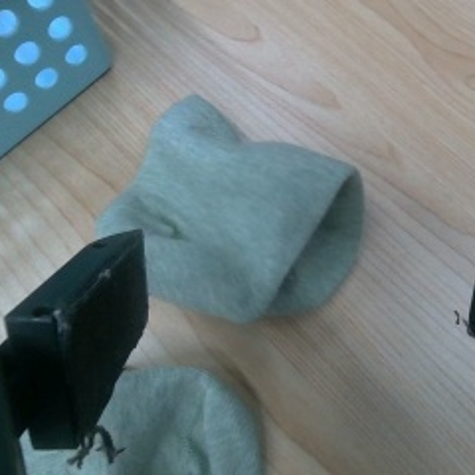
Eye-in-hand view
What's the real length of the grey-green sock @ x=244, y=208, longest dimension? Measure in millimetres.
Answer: About 90 millimetres, I think.
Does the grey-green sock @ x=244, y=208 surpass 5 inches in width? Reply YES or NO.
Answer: NO
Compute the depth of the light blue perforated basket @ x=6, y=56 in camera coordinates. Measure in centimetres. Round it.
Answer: The depth is 15 centimetres.
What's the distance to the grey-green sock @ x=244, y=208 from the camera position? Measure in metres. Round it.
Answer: It's roughly 0.15 metres from the lens.
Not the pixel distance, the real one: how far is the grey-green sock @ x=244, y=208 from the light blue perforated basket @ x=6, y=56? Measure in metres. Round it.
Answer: About 0.10 metres apart.
